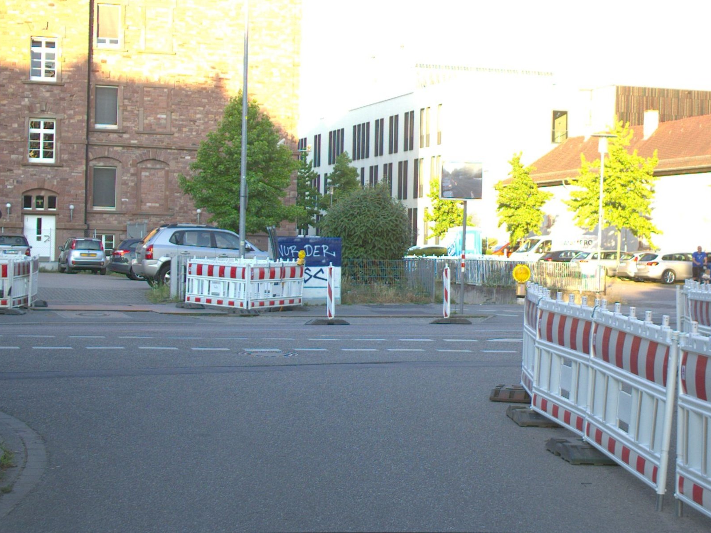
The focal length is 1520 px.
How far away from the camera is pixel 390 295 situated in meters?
37.8

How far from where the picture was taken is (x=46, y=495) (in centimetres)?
995

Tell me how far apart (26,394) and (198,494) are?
6.13m

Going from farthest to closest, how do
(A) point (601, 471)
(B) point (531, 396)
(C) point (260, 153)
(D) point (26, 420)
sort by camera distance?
(C) point (260, 153), (B) point (531, 396), (D) point (26, 420), (A) point (601, 471)

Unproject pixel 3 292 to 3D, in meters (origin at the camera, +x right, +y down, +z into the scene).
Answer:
(-7.60, 0.57, 32.96)

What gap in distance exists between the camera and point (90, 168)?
233ft

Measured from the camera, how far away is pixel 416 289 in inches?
1561

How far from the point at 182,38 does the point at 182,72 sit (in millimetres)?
1575

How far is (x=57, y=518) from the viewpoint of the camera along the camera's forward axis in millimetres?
9159

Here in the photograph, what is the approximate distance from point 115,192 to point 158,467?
62272 millimetres

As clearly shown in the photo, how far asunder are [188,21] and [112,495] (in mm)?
64459

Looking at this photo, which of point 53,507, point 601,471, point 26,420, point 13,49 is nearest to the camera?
point 53,507

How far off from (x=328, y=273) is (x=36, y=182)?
121 feet

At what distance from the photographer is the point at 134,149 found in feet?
237

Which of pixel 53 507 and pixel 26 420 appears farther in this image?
pixel 26 420

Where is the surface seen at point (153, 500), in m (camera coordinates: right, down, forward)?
(-1.29, 1.48, 9.72)

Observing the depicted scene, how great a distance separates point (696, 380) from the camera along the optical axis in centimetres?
885

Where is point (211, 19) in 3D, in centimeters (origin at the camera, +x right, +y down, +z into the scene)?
(-690, -1177, 7311)

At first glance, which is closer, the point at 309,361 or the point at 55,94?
the point at 309,361

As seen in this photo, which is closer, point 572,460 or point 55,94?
point 572,460

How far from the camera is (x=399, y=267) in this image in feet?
130

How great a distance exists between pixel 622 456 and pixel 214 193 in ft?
183

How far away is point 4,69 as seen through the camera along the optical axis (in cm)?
7052
